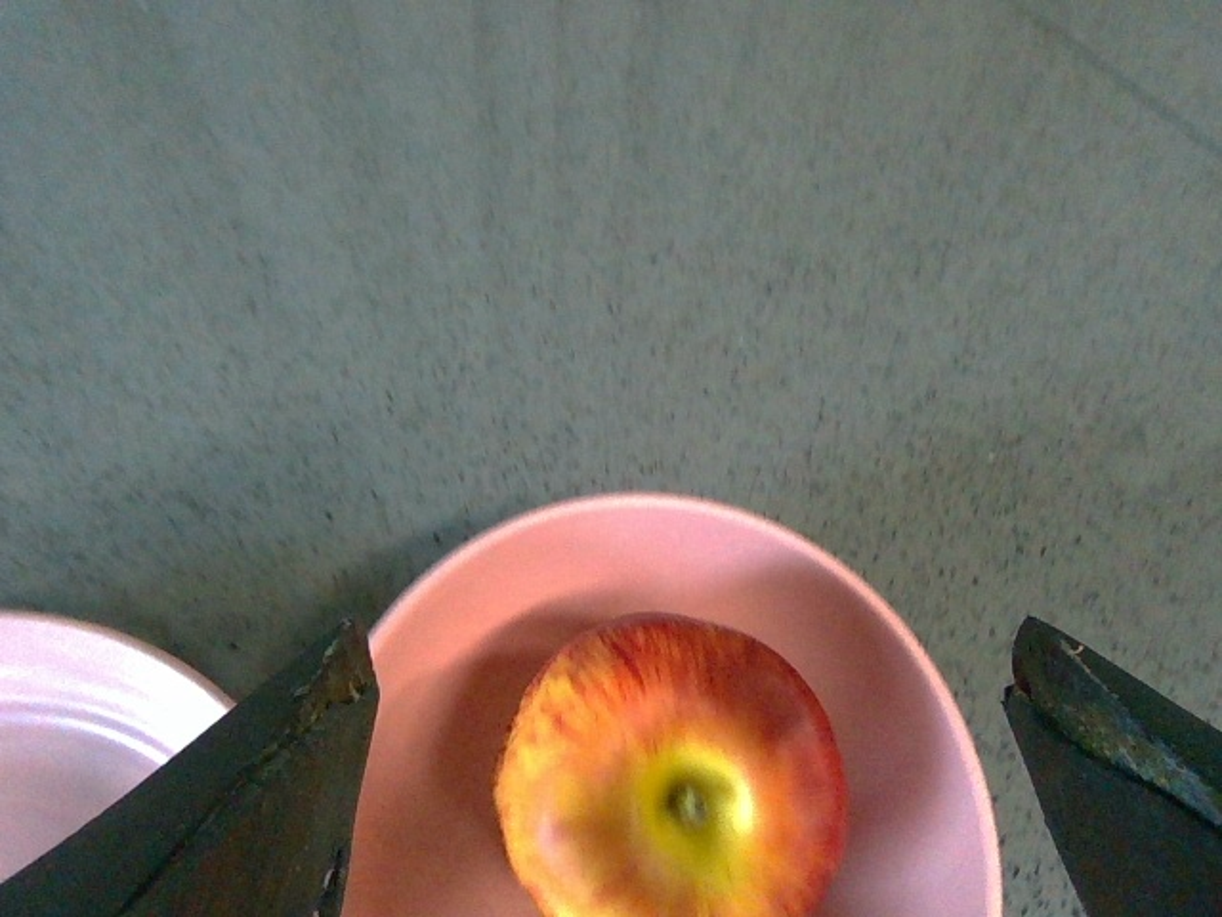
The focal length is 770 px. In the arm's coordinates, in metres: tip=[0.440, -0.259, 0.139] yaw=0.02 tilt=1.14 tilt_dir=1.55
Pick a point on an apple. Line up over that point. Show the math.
Apple: pixel (673, 772)
Where the gripper would land: (632, 733)
Offset right in the image ≈ 0.008 m
Offset up in the image ≈ -0.007 m
Image right, in the arm's axes = (cos(yaw), sin(yaw)) = (cos(0.02), sin(0.02)) = (1.000, 0.020)
Image up, in the arm's axes = (-sin(yaw), cos(yaw)) = (-0.020, 1.000)
Move = offset right × image right + offset up × image up = 0.008 × (1.000, 0.020) + (-0.007) × (-0.020, 1.000) = (0.008, -0.007) m
New position = tip + move = (0.440, -0.259) + (0.008, -0.007) = (0.448, -0.266) m
Length of the move = √(0.008² + (-0.007)²) = 0.011 m
Lined up before moving (within 0.02 m)? 0.011 < 0.02, so yes
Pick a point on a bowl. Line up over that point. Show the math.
Bowl: pixel (468, 635)
Where the gripper would land: (632, 733)
Offset right in the image ≈ -0.033 m
Offset up in the image ≈ 0.026 m
Image right, in the arm's axes = (cos(yaw), sin(yaw)) = (cos(0.02), sin(0.02)) = (1.000, 0.020)
Image up, in the arm's axes = (-sin(yaw), cos(yaw)) = (-0.020, 1.000)
Move = offset right × image right + offset up × image up = -0.033 × (1.000, 0.020) + 0.026 × (-0.020, 1.000) = (-0.034, 0.025) m
New position = tip + move = (0.440, -0.259) + (-0.034, 0.025) = (0.406, -0.234) m
Length of the move = √((-0.034)² + 0.025²) = 0.042 m
Lined up before moving (within 0.02 m)? 0.042 ≥ 0.02, so no
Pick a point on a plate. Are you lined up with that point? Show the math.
Plate: pixel (100, 707)
Where the gripper would land: (632, 733)
Offset right in the image ≈ -0.122 m
Offset up in the image ≈ 0.014 m
Image right, in the arm's axes = (cos(yaw), sin(yaw)) = (cos(0.02), sin(0.02)) = (1.000, 0.020)
Image up, in the arm's axes = (-sin(yaw), cos(yaw)) = (-0.020, 1.000)
Move = offset right × image right + offset up × image up = -0.122 × (1.000, 0.020) + 0.014 × (-0.020, 1.000) = (-0.122, 0.012) m
New position = tip + move = (0.440, -0.259) + (-0.122, 0.012) = (0.318, -0.247) m
Length of the move = √((-0.122)² + 0.012²) = 0.123 m
Lined up (within 0.02 m)? 0.123 ≥ 0.02, so no
